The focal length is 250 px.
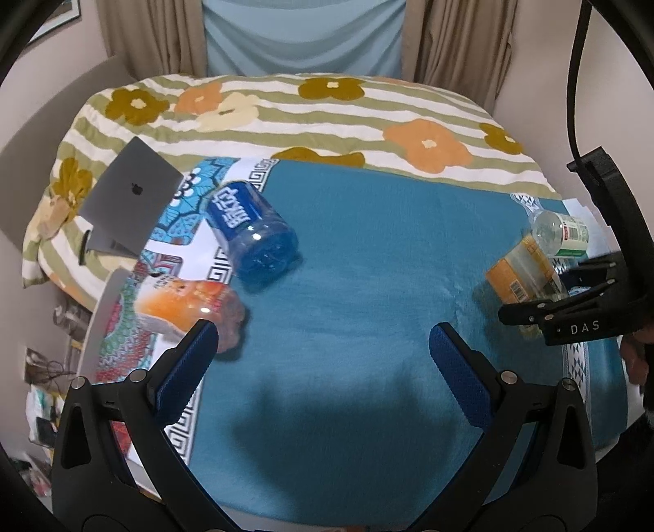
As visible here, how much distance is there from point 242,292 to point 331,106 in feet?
2.446

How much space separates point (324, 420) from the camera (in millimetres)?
166

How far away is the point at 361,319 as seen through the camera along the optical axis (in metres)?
0.214

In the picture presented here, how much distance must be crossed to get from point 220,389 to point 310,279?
0.429 feet

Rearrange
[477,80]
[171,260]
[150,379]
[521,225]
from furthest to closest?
[477,80], [521,225], [171,260], [150,379]

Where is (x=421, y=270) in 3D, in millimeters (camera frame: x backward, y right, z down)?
(-239, 96, 20)

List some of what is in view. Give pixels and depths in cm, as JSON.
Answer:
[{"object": "grey laptop", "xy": [131, 197], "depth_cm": 45.5}, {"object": "blue mat", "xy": [368, 287], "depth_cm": 23.0}, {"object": "floral striped quilt", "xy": [327, 111], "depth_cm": 73.3}, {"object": "blue cup", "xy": [254, 237], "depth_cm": 19.2}, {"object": "orange cup", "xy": [192, 307], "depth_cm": 15.8}]

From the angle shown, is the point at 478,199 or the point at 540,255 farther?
the point at 478,199

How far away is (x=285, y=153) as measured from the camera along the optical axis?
621mm

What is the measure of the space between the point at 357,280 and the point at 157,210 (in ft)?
1.751

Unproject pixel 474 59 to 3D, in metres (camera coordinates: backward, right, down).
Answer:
(-0.850, 0.779, -0.992)

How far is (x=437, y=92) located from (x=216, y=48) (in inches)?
46.26

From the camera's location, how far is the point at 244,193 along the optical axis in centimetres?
21.4

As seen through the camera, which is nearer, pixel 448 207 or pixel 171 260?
pixel 171 260

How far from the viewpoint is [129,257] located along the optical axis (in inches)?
17.69

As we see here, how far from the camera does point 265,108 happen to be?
74.1 centimetres

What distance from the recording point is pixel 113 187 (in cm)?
41.2

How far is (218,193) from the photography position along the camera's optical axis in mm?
216
